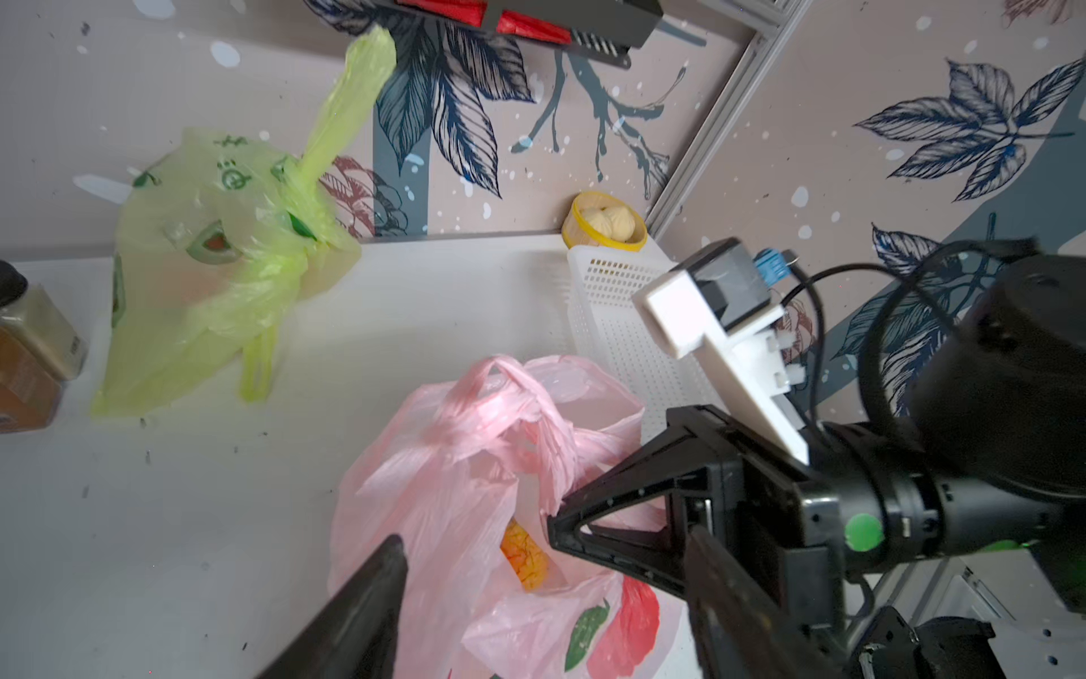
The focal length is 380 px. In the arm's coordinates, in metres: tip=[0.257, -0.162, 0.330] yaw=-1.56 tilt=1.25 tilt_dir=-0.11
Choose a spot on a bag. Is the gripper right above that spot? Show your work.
Bag: at (232, 239)
Where the gripper would land: (408, 669)
Gap right in the image: about -0.214 m
Gap up in the image: about 0.240 m
Image right, in the arm's axes = (cos(yaw), sin(yaw)) = (cos(-1.56), sin(-1.56)) = (0.011, -1.000)
Image up, in the arm's axes = (-sin(yaw), cos(yaw)) = (1.000, 0.011)
Move = gap right * image right + gap up * image up = -0.214 * (0.011, -1.000) + 0.240 * (1.000, 0.011) = (0.238, 0.217) m
Target = tip + move = (0.257, -0.162) + (0.238, 0.217) = (0.495, 0.055) m
Length of the move = sqrt(0.238^2 + 0.217^2) = 0.322 m
Lined up (within 0.02 m)? 0.322 >= 0.02, so no
